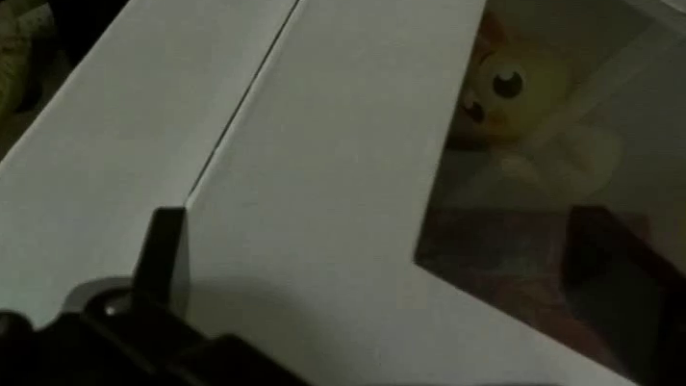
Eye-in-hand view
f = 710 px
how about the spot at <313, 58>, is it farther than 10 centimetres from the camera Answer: yes
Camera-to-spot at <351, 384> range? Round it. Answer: 16 centimetres
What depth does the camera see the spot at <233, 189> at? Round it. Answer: 18 centimetres
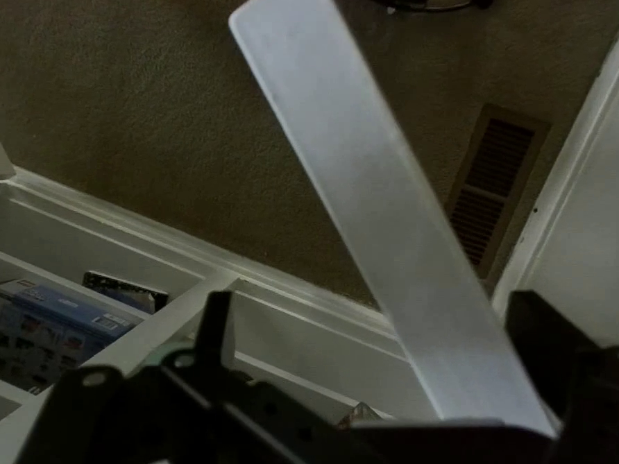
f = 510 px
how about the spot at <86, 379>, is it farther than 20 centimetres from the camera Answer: no
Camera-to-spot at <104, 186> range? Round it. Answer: 116 centimetres
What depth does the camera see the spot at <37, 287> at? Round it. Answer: 74 centimetres
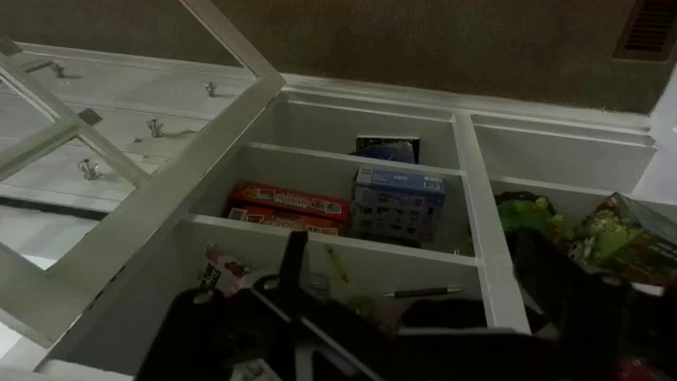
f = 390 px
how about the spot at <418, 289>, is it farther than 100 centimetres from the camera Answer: no
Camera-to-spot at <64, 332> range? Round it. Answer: 42 centimetres
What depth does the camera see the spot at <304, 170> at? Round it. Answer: 92 centimetres
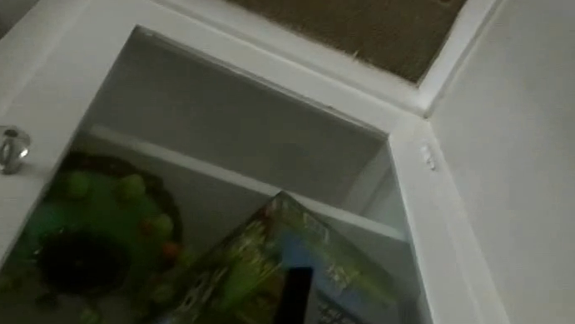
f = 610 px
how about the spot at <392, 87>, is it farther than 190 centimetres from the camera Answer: no
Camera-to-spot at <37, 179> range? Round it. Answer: 53 centimetres
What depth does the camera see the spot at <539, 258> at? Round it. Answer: 58 centimetres
